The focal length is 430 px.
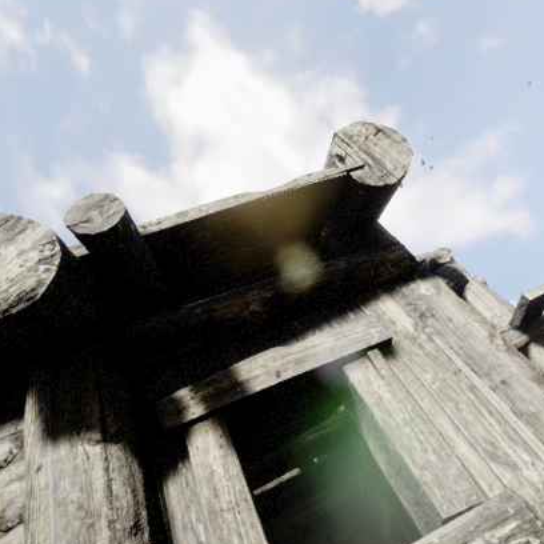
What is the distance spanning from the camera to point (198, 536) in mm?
1847

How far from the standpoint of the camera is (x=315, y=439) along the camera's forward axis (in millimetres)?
4513

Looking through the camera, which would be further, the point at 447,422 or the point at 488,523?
the point at 447,422

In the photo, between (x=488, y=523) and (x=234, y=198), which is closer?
(x=488, y=523)

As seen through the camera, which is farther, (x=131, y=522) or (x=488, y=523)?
(x=131, y=522)

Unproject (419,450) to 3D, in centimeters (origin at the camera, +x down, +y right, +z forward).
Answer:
(85, 71, 192)

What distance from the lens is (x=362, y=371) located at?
2.33m

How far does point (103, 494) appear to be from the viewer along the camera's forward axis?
1.79 metres

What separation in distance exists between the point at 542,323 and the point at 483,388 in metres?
3.98

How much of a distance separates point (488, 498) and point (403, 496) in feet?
1.58

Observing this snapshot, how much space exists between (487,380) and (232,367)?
1411 millimetres

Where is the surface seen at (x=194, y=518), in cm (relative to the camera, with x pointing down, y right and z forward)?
(113, -35, 191)

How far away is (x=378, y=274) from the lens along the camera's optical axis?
9.42ft

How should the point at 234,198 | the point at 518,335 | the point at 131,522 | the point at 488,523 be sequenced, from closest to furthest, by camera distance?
the point at 488,523
the point at 131,522
the point at 234,198
the point at 518,335

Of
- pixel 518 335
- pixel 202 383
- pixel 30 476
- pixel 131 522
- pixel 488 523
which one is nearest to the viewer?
pixel 488 523

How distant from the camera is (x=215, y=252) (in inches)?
118

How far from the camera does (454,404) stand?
6.93 feet

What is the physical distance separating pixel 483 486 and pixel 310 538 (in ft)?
16.2

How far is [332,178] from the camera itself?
8.83 ft

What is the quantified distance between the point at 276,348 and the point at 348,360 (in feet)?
1.39

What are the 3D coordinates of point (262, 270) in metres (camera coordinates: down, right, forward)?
(-0.01, -0.07, 3.73)

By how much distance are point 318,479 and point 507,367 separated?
146 inches

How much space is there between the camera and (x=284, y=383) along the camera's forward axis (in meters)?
2.32
